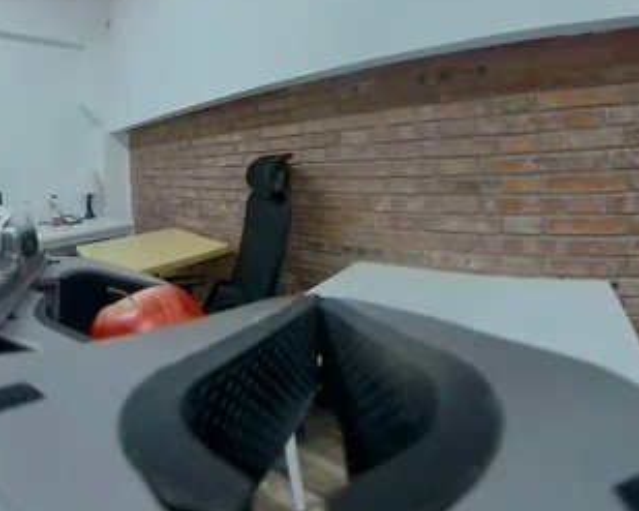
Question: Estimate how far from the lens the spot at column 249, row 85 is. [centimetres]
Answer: It's roughly 103.5 centimeters from the lens.

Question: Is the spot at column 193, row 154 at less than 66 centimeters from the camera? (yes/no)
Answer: no

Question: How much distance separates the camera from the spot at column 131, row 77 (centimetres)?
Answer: The spot at column 131, row 77 sits about 158.6 centimeters away.

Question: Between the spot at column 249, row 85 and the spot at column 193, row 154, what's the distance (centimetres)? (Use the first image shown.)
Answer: approx 67.6 centimeters

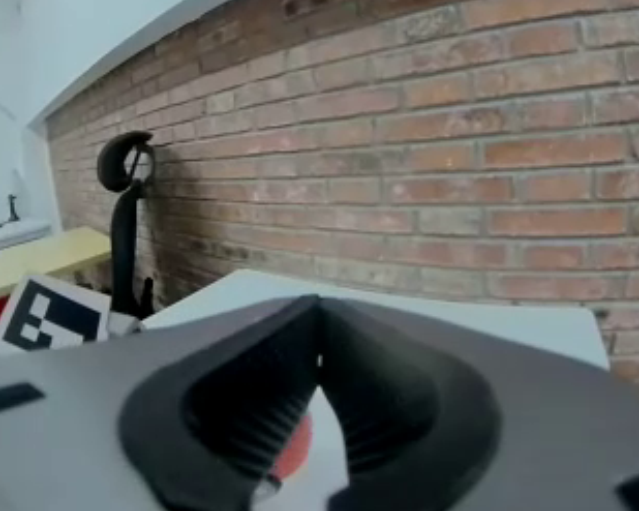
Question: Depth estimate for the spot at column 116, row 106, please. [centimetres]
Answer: Around 98.6 centimeters.

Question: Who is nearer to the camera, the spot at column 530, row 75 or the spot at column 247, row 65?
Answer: It's the spot at column 530, row 75.

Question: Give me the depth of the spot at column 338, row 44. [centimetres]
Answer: 48.5 centimeters.

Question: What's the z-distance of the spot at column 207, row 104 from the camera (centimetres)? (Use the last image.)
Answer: 71.9 centimeters from the camera.

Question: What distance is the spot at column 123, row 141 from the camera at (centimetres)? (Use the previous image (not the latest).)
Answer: Maybe 203.2 centimeters.

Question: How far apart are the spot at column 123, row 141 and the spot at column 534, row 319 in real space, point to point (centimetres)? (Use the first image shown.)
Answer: Around 257.6 centimeters, point to point.

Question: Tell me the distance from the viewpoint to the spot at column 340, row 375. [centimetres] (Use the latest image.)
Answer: Estimated at 11.0 centimeters.

